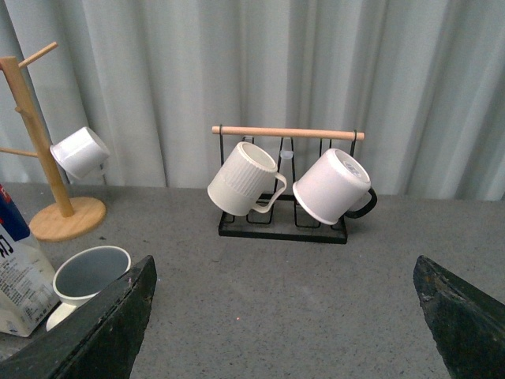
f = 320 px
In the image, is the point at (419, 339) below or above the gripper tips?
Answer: The point at (419, 339) appears below the gripper tips in the image.
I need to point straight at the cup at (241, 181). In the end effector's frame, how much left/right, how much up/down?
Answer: Move the gripper 2.7 centimeters to the left and 15.4 centimeters down.
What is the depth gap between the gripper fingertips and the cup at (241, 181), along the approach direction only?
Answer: 34.8 centimeters forward.
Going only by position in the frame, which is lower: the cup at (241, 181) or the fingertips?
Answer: In the frame, the fingertips appear lower than the cup at (241, 181).
